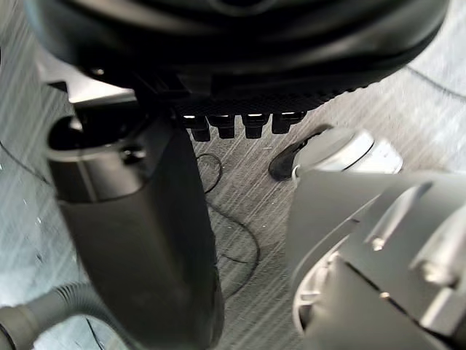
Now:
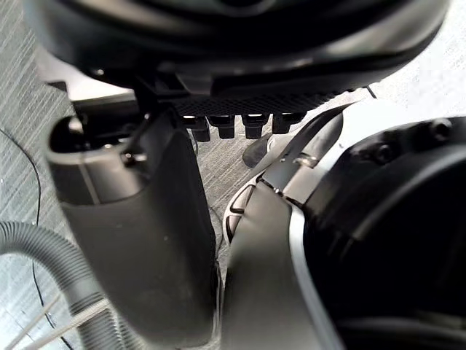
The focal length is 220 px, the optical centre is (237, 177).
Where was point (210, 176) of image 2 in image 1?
[237, 194]
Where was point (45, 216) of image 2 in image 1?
hidden
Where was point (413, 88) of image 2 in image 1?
[443, 76]
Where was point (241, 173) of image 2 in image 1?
[269, 187]
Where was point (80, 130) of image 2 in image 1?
on the gripper
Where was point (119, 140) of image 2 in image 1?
on the gripper
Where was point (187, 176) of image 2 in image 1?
on the gripper
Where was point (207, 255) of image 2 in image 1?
on the gripper
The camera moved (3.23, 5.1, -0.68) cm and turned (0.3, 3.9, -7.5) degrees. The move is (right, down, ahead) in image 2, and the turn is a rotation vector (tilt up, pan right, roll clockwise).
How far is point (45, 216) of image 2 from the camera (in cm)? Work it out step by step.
Match in image 1: hidden, so can't triangulate
Estimated depth ≈ 74.0 cm
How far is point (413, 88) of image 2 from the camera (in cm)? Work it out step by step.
Match in image 1: (443, 76)
Lens distortion: small
Corrected for the turn = (443, 76) rotated by (-0.3, -3.9, 7.5) degrees = (427, 108)
Parallax in y = 108 − 88 = 20 px
Pixels from centre = 108 − 177 = -69 px
Depth = (focal length × move down − pixels from centre × move ahead) ÷ parallax = (220 × 5.1 − (-69) × (-0.68)) ÷ 20 = (1122 − 46.92) ÷ 20 = 1075.08 ÷ 20 = 53.8 cm
